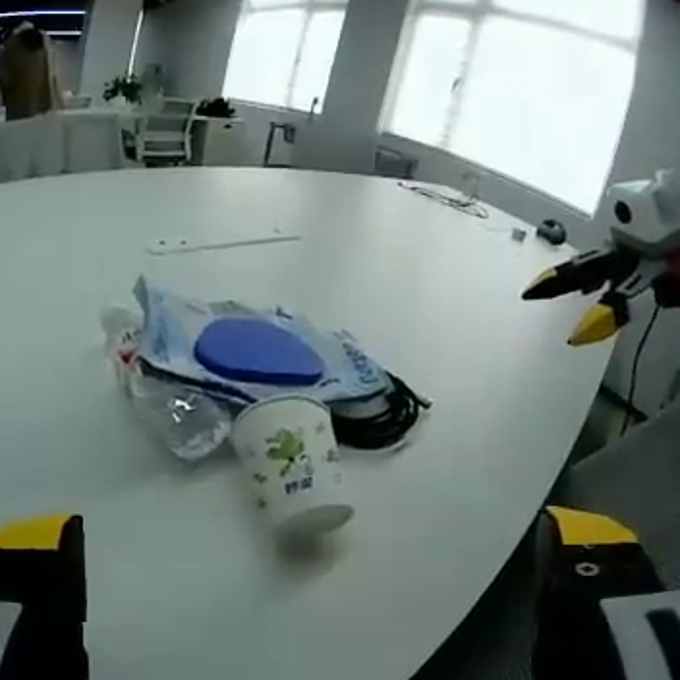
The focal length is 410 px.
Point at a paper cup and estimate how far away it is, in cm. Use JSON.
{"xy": [284, 441], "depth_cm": 24.6}
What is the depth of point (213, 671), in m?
0.162
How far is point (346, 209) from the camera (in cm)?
102.2
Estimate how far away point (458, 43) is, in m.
2.169
